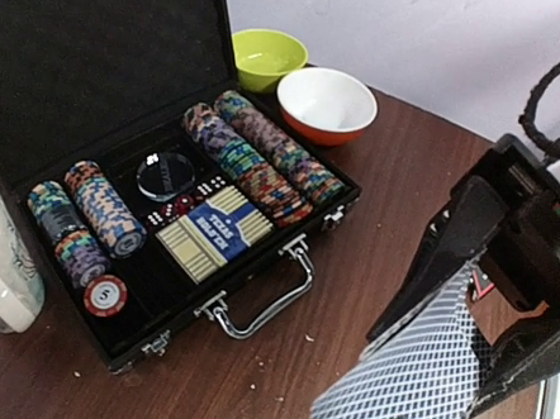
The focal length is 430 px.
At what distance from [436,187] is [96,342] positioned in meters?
0.408

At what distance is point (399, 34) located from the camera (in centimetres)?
58.1

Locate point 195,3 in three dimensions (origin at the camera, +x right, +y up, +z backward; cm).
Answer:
(-9.6, 23.0, -43.3)

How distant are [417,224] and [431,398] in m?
0.341

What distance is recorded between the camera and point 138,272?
371mm

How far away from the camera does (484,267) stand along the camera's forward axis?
202 mm

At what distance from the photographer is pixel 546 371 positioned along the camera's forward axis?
0.139 m

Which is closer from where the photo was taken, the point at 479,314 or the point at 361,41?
the point at 479,314

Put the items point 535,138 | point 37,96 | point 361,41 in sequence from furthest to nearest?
point 361,41 > point 37,96 > point 535,138

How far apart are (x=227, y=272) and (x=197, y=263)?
1.23 inches

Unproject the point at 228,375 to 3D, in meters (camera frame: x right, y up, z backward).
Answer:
(-0.044, -0.138, -0.337)

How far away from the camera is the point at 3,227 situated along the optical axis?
10.32 inches

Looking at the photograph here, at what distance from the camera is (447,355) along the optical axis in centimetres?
14.9

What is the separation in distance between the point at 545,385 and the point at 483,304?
11.3 centimetres

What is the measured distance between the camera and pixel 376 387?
0.127 m

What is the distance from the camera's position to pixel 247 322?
367 millimetres

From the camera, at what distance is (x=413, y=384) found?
0.443 ft

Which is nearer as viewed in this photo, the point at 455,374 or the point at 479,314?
the point at 455,374

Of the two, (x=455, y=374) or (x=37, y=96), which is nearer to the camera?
(x=455, y=374)

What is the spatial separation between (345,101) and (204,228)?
0.808 ft

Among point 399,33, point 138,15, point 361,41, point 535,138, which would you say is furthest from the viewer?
point 361,41

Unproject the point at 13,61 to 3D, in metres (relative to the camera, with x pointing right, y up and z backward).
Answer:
(-0.246, 0.137, -0.325)

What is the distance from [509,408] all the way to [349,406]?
0.321 metres
